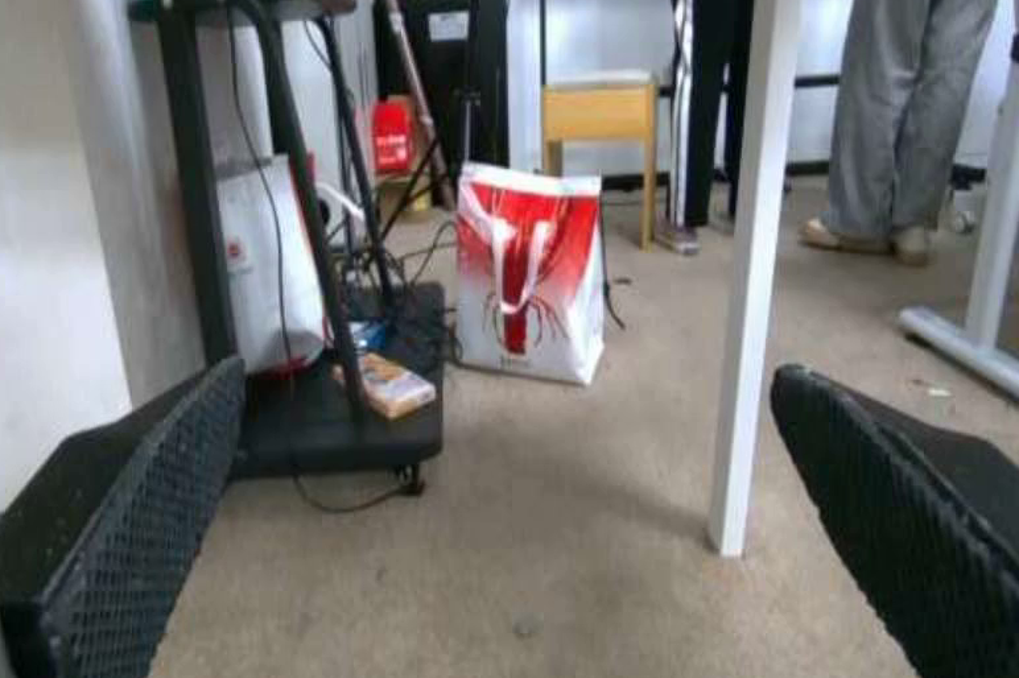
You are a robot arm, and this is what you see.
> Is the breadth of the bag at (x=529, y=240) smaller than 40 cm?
Yes
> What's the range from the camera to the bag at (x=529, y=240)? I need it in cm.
124 cm
